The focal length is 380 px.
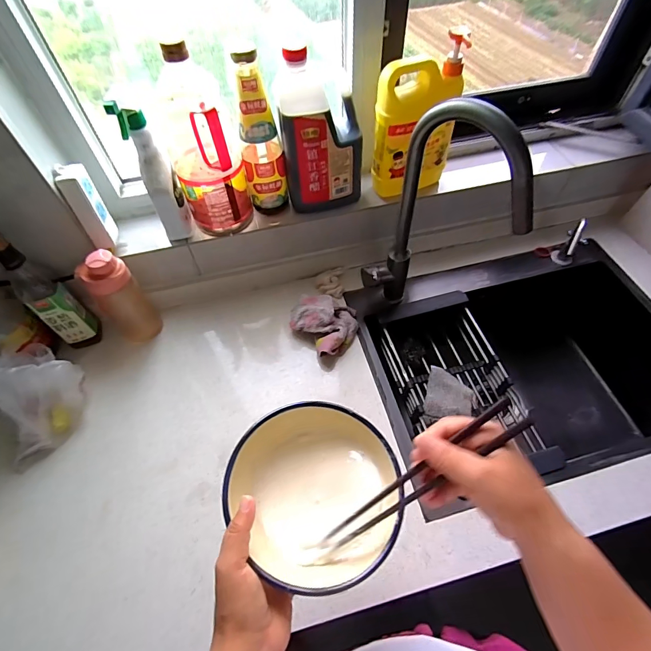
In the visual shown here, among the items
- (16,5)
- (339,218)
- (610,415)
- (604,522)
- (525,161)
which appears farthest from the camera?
(610,415)

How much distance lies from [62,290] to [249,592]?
2.106 ft

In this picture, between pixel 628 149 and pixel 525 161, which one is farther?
pixel 628 149

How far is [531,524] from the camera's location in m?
0.287

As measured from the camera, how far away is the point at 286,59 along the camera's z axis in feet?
1.895

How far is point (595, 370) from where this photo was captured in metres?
1.014

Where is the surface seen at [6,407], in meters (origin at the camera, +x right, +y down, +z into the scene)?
(-0.532, 0.137, 0.634)

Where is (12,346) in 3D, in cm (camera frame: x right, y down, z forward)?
(-58.2, 3.9, 70.9)

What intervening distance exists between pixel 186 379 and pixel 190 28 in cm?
64.4

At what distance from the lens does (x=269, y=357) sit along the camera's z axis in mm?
1132

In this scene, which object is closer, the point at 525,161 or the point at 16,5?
the point at 525,161

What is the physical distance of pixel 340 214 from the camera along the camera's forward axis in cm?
83.2

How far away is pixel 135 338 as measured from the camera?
0.805 meters

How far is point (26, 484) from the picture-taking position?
69.8 cm

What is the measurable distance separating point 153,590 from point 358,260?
0.726 meters

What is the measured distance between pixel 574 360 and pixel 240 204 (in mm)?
1005

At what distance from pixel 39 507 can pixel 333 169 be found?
2.627 ft

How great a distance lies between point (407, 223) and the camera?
661 mm

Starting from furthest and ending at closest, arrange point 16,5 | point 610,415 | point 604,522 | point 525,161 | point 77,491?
1. point 610,415
2. point 77,491
3. point 604,522
4. point 16,5
5. point 525,161

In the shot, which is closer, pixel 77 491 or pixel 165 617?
pixel 165 617

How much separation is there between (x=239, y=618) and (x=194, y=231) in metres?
0.643

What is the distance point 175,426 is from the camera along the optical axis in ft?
2.343

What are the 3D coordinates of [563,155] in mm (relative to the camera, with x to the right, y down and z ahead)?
(566, -405, 905)
